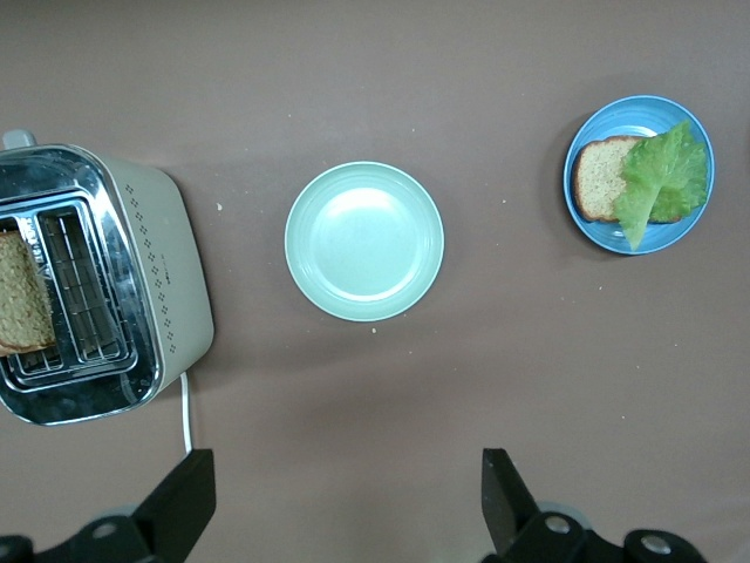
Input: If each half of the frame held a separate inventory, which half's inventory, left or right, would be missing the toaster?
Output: right
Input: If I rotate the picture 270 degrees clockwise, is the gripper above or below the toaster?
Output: above
